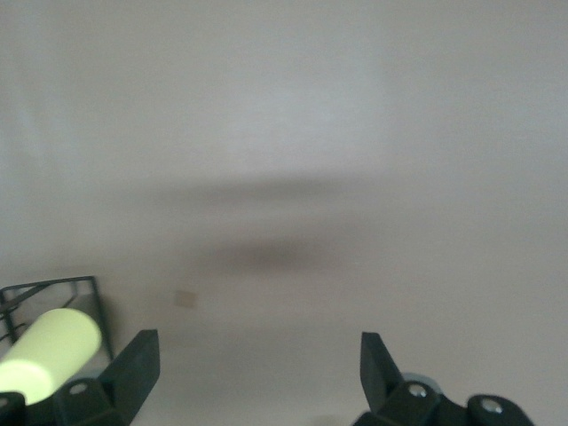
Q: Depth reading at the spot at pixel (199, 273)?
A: Approx. 468 mm
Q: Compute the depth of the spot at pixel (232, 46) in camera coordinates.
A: Approx. 416 mm
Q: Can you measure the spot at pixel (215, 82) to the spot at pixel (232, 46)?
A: Approx. 47 mm
